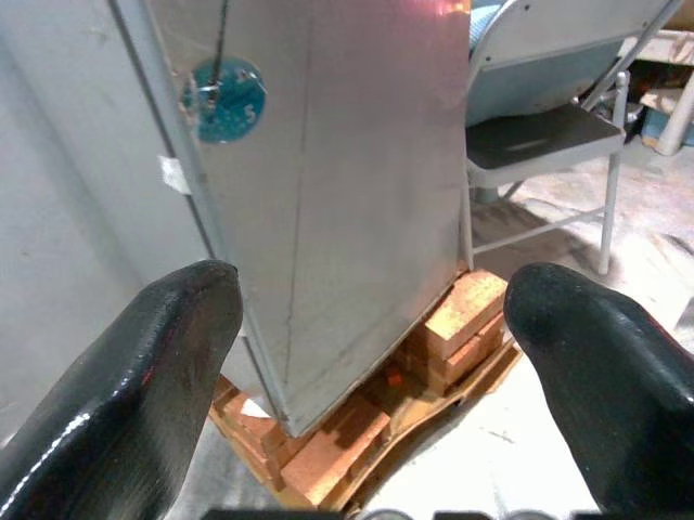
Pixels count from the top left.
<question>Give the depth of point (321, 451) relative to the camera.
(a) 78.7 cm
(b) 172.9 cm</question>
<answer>a</answer>
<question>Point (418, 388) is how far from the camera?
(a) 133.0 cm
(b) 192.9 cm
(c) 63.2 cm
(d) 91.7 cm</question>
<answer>d</answer>
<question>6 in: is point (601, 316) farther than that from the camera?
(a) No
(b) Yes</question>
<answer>a</answer>
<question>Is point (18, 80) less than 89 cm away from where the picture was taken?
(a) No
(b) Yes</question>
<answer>b</answer>
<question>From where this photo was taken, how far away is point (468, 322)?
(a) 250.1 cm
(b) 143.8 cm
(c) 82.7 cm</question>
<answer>c</answer>
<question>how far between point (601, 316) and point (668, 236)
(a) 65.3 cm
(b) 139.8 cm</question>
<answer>b</answer>
